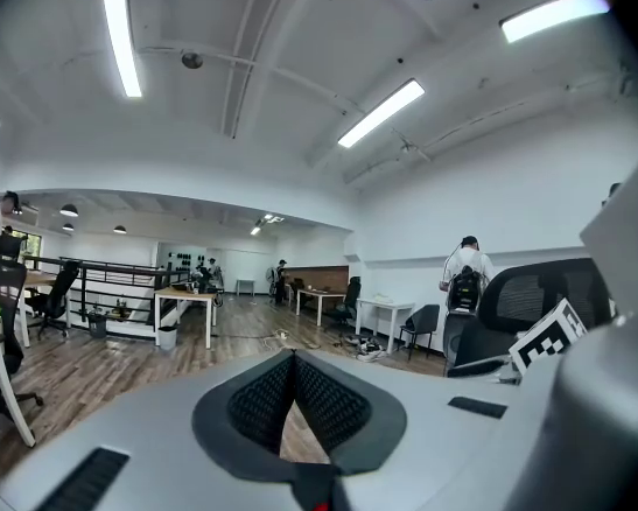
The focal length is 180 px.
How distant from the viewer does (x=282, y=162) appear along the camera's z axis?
10.136 ft

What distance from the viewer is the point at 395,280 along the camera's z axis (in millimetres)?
3170

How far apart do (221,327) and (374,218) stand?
3802 millimetres

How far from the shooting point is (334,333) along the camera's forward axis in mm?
3395

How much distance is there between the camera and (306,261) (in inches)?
234.91

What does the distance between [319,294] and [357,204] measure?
2.255 meters

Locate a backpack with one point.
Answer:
(464, 286)

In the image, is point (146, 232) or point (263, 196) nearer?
point (263, 196)

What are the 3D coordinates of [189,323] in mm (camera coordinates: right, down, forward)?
(-2546, 1362, 2798)

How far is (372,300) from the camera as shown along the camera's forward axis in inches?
119.95

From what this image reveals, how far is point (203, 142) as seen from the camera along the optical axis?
7.609 ft

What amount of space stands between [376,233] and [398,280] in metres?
1.030

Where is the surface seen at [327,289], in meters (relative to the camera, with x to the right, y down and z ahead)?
(0.233, 0.951, 4.812)

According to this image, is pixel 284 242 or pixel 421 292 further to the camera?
pixel 284 242

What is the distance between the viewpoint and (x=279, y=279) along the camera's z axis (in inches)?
227.66

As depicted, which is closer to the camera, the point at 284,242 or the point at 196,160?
the point at 196,160

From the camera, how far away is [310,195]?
11.036ft

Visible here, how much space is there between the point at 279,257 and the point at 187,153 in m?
4.416
